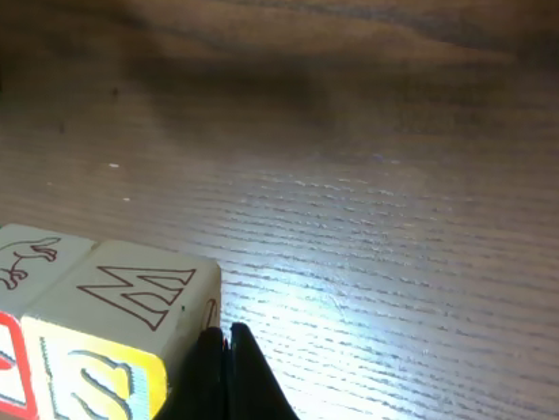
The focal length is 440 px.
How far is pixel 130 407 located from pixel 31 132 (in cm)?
19.0

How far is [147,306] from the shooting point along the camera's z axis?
85mm

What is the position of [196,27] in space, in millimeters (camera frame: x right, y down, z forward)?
(-36, -79, 186)

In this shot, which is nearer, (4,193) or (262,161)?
(262,161)

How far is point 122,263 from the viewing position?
99mm

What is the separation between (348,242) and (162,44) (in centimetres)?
11.8

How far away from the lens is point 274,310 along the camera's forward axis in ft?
0.64

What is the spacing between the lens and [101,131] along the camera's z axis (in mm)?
206

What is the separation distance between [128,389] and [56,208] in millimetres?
171

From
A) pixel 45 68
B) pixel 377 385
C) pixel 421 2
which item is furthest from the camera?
pixel 45 68

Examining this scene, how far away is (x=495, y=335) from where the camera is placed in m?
0.17

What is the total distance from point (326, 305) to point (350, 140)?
67 millimetres

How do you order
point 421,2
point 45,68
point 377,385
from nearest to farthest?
1. point 421,2
2. point 377,385
3. point 45,68

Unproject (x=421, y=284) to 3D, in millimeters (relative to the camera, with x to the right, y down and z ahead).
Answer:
(52, 28, 175)

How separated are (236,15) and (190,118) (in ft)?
0.15

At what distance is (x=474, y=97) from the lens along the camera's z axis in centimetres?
16.2

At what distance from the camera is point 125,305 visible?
0.09m

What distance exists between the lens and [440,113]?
166 millimetres

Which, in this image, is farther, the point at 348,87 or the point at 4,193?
the point at 4,193

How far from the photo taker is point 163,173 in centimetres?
20.0

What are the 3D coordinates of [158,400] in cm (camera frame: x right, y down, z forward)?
(-2.3, 3.5, 8.0)

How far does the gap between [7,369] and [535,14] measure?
0.601 feet

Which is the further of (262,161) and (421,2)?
(262,161)
